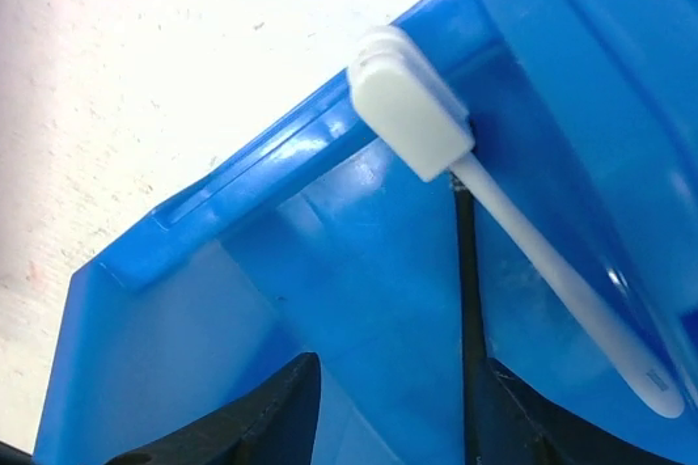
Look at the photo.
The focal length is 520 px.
Question: Tell the distance of the fingers tips to the blue bin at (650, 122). Measure in centimeters. Round it. Number only.
Answer: 10

Question: Is the separation between the white toothbrush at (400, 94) and the tool tip below 3.7 centimetres? Answer yes or no.
Answer: No.

